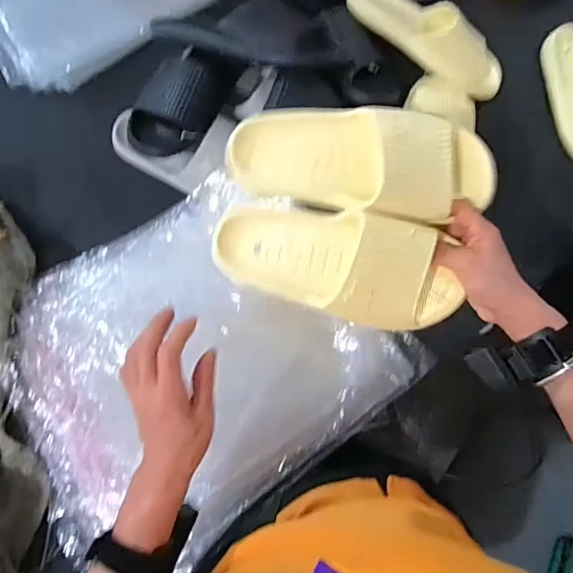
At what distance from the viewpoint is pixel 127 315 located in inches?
23.46

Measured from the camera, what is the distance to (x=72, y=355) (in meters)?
0.57

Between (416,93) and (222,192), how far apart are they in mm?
315

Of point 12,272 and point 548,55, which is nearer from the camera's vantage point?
point 12,272

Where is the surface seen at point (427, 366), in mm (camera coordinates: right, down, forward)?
(171, 97, 574)

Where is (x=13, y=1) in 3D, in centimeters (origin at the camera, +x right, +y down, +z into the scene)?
(-42.1, -44.0, 73.0)

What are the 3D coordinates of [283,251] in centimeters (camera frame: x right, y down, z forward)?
(-0.3, -3.6, 47.8)

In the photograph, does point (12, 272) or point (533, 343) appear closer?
point (533, 343)

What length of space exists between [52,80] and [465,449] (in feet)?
3.21

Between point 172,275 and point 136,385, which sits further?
point 172,275

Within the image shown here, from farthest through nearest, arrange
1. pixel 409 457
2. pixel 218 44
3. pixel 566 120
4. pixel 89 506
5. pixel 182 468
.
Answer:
1. pixel 409 457
2. pixel 566 120
3. pixel 218 44
4. pixel 89 506
5. pixel 182 468

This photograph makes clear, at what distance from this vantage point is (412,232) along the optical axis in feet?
1.38

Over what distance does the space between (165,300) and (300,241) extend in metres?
0.22

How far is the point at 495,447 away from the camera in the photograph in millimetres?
913

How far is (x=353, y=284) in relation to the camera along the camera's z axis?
1.380 ft

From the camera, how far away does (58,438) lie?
56.0 centimetres

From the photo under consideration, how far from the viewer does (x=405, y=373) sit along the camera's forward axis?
0.58 metres

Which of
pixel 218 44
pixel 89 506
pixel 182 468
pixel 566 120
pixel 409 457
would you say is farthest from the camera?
pixel 409 457

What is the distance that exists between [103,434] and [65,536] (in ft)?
0.42

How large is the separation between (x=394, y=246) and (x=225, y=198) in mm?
272

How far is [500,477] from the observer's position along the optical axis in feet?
2.95

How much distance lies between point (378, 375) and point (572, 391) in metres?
0.23

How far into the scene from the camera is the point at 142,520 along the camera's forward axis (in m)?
0.38
